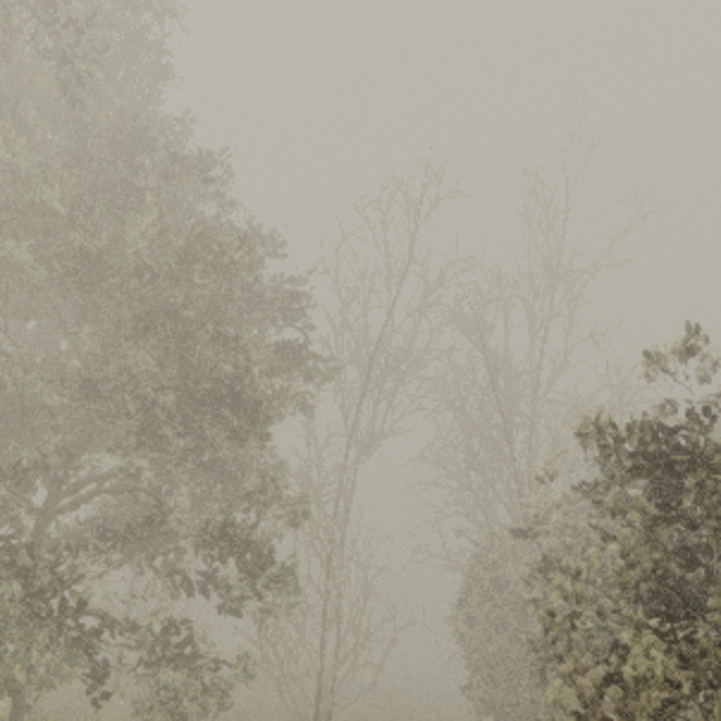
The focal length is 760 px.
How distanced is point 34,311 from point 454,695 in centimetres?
2619

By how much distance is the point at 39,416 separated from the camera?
15058mm

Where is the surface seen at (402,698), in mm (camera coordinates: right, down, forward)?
(1198, 10941, 25770)

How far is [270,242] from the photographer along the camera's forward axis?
1525 cm

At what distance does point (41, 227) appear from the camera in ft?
41.6

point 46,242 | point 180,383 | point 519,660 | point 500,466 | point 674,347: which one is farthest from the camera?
point 500,466

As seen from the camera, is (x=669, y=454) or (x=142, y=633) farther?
(x=142, y=633)

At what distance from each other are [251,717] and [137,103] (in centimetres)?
1561

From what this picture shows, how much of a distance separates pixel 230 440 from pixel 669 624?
6625mm

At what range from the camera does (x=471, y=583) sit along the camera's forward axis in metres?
19.5

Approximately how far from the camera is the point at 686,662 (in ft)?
21.9

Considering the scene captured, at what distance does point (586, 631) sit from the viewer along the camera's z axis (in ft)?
24.1

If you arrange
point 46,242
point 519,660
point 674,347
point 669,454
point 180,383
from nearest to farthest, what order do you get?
point 669,454
point 674,347
point 180,383
point 46,242
point 519,660

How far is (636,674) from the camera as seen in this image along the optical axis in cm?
725

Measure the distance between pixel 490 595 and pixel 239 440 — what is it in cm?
1004

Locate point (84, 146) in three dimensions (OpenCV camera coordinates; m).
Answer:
(-5.19, -4.01, 13.63)

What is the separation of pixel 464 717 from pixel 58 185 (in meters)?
21.1

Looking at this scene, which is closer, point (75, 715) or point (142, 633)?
point (142, 633)

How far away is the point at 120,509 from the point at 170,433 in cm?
613

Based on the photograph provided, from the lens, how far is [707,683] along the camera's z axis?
6811mm

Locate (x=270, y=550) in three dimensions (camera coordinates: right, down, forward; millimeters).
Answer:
(-1515, 3042, 12454)

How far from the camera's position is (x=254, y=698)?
2393 centimetres

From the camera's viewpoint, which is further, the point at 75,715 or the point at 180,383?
the point at 75,715
